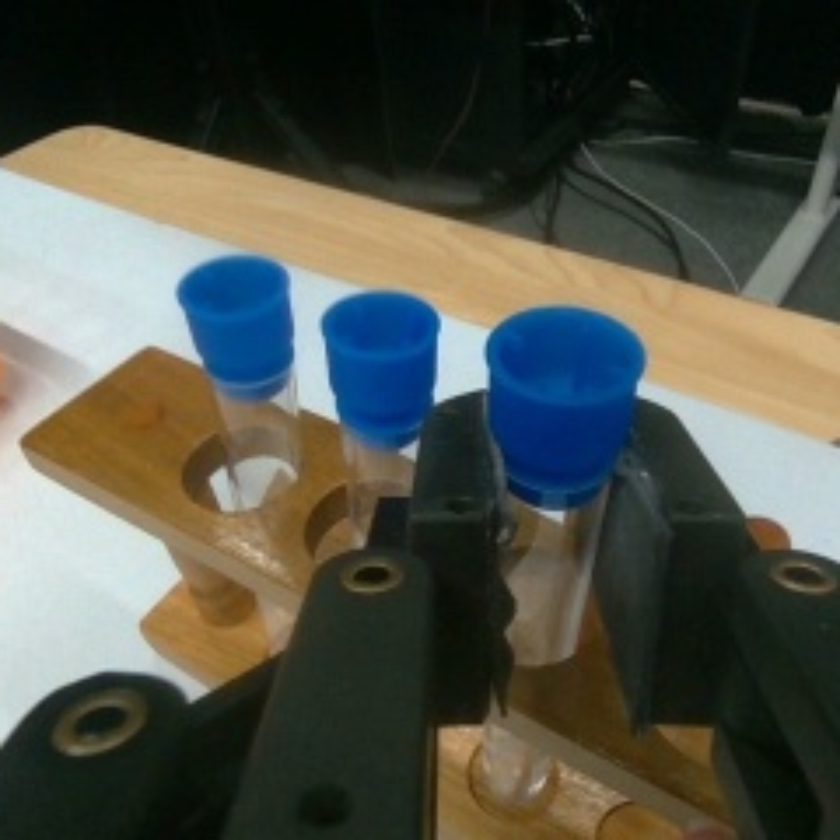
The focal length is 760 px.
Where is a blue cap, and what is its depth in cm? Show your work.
Position in the image: (379, 323)
Edge pixels: (381, 292), (381, 446)
Apparent span = 446 − 292 = 154 px
Real span ≈ 2.2 cm
Depth = focal length × real span ÷ apparent span = 760 × 2.2 ÷ 154 = 10.9 cm
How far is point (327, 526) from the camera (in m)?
0.135
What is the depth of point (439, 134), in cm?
149.9
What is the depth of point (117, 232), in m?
0.381
